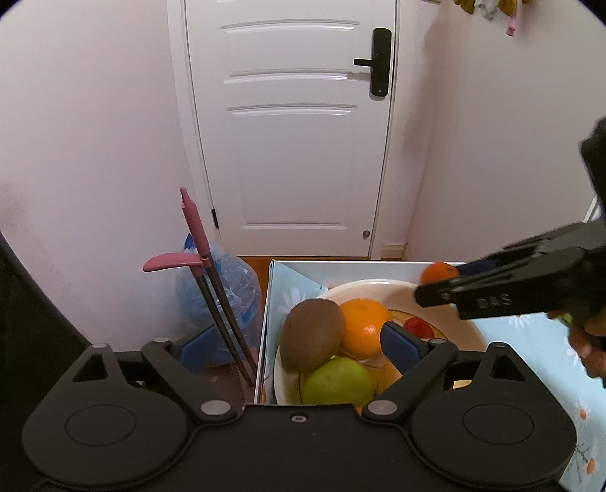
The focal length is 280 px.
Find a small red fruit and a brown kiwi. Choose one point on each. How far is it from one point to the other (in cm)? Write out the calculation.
Small red fruit: at (426, 330), depth ~ 24.3 cm
Brown kiwi: at (312, 330), depth ~ 20.8 cm
Offset in the image plane ~ 11.1 cm
Depth offset = 24.3 - 20.8 = 3.5 cm
Distance = sqrt(offset in the image plane**2 + depth offset**2) = sqrt(11.1**2 + 3.5**2) = 11.6 cm
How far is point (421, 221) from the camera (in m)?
1.185
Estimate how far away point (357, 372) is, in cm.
19.3
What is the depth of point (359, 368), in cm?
19.7
